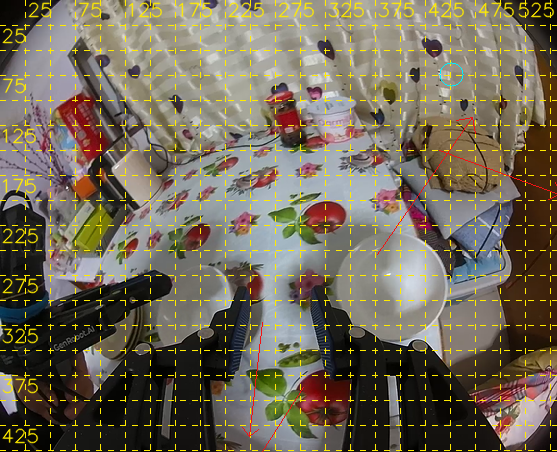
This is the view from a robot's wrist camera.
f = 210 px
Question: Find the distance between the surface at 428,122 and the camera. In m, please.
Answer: about 0.423 metres

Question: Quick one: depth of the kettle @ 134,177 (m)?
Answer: about 0.513 metres

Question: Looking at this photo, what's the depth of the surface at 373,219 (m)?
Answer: about 0.291 metres

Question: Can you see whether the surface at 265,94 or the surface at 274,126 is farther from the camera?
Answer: the surface at 274,126

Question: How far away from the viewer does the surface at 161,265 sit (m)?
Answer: about 0.384 metres

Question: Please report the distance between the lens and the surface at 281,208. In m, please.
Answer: about 0.369 metres

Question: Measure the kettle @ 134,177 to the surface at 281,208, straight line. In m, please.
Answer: about 0.470 metres

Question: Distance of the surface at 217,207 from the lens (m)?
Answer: about 0.433 metres

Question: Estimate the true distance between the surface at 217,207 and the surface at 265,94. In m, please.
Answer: about 0.340 metres

